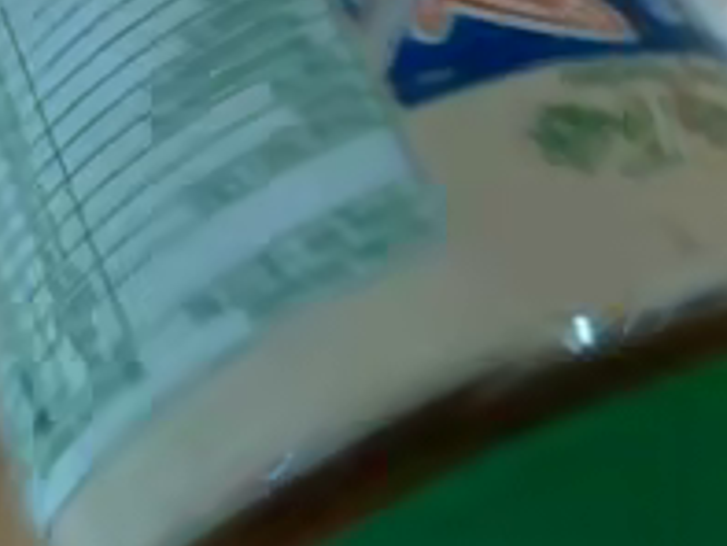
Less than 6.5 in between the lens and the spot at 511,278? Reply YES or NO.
YES.
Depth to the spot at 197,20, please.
I'd estimate 3.6 in.
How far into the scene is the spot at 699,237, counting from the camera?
Roughly 3.1 in from the viewpoint.
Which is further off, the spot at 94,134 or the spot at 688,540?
The spot at 94,134 is the farther one.
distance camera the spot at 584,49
I'd estimate 3.4 in.
